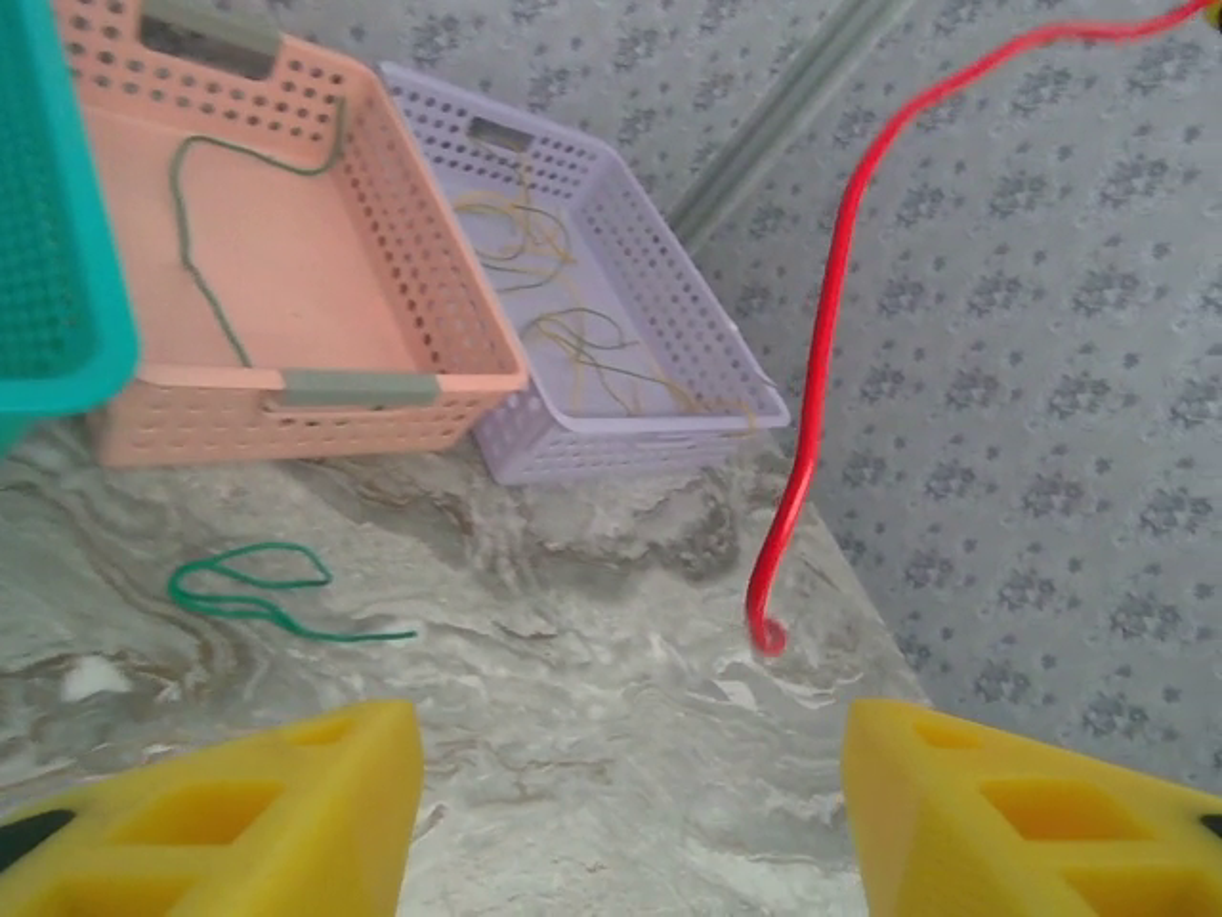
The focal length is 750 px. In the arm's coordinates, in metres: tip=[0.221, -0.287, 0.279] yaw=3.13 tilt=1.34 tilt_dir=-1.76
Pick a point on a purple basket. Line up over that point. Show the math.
Purple basket: pixel (562, 430)
Spot straight below the gripper: below the image
Error right in the image ≈ 0.086 m
Error up in the image ≈ 0.291 m
Image right, in the arm's axes = (cos(yaw), sin(yaw)) = (cos(3.13), sin(3.13)) = (-1.000, 0.012)
Image up, in the arm's axes = (-sin(yaw), cos(yaw)) = (-0.012, -1.000)
Move = error right × image right + error up × image up = 0.086 × (-1.000, 0.012) + 0.291 × (-0.012, -1.000) = (-0.089, -0.290) m
Goal = tip + move = (0.221, -0.287) + (-0.089, -0.290) = (0.132, -0.577) m
Distance to move = √((-0.089)² + (-0.290)²) = 0.303 m
Lined up to begin with (within 0.02 m)? 0.303 ≥ 0.02, so no
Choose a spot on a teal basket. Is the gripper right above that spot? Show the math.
Teal basket: pixel (65, 310)
Spot straight below the gripper: below the image
Error right in the image ≈ -0.135 m
Error up in the image ≈ 0.196 m
Image right, in the arm's axes = (cos(yaw), sin(yaw)) = (cos(3.13), sin(3.13)) = (-1.000, 0.012)
Image up, in the arm's axes = (-sin(yaw), cos(yaw)) = (-0.012, -1.000)
Move = error right × image right + error up × image up = -0.135 × (-1.000, 0.012) + 0.196 × (-0.012, -1.000) = (0.133, -0.198) m
Goal = tip + move = (0.221, -0.287) + (0.133, -0.198) = (0.354, -0.485) m
Distance to move = √(0.133² + (-0.198)²) = 0.239 m
Lined up (within 0.02 m)? 0.239 ≥ 0.02, so no
